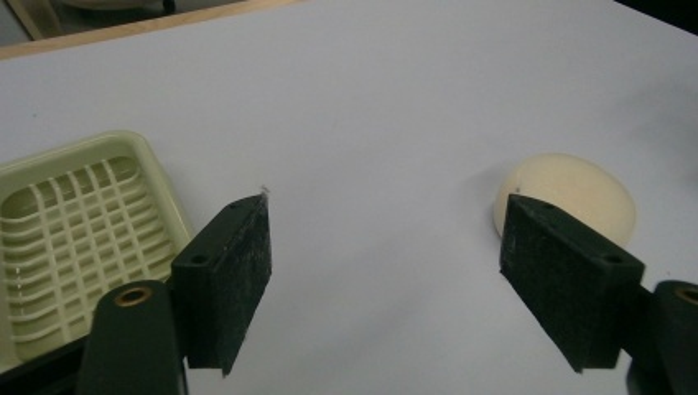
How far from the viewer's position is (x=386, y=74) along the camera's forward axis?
1.004 feet

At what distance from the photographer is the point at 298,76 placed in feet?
0.980

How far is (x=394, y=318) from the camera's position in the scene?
174mm

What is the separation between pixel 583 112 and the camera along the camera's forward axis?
0.287 metres

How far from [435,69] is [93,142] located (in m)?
0.261

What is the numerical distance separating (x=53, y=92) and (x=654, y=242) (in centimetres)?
42.3

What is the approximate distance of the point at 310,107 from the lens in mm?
273

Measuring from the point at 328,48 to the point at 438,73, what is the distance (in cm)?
10.3

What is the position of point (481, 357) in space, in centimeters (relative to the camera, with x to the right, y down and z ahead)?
(6.1, 7.4, 16.4)

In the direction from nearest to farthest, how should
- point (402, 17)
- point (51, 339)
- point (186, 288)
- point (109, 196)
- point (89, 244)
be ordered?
point (186, 288)
point (51, 339)
point (89, 244)
point (109, 196)
point (402, 17)

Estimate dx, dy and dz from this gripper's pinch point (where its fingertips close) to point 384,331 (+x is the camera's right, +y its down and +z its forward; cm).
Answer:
(0.7, 5.6, 5.6)

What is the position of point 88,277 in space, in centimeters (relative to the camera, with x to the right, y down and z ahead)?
(-12.0, 3.7, 16.3)

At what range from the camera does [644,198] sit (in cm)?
23.2

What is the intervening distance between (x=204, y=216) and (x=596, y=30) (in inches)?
17.03

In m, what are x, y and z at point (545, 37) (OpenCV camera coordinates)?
(0.202, -0.165, 0.364)

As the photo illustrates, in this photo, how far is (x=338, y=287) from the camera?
0.183 m

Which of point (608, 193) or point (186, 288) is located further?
point (608, 193)

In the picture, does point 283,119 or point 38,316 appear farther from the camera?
point 283,119

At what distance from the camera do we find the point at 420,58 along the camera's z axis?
0.325 metres

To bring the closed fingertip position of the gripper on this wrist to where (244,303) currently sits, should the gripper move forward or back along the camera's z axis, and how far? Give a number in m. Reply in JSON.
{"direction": "back", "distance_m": 0.030}

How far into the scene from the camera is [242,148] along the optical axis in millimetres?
242

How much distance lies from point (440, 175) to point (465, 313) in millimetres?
93

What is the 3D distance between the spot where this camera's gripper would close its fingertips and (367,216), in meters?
0.098

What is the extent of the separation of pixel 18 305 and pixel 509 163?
10.94 inches

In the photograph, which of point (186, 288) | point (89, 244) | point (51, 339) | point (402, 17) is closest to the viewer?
point (186, 288)

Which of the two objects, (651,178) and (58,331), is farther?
(651,178)

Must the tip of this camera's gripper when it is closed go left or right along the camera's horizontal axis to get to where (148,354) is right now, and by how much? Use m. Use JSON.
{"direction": "left", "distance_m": 0.039}
